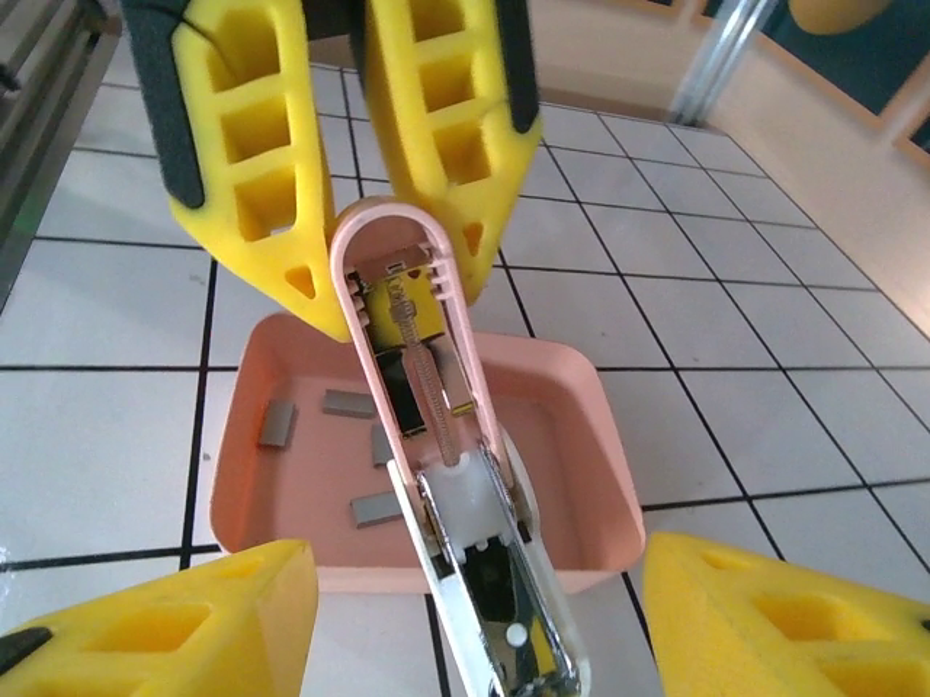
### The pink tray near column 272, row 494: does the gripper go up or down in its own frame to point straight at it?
down

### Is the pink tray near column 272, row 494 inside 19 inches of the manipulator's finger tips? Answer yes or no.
yes

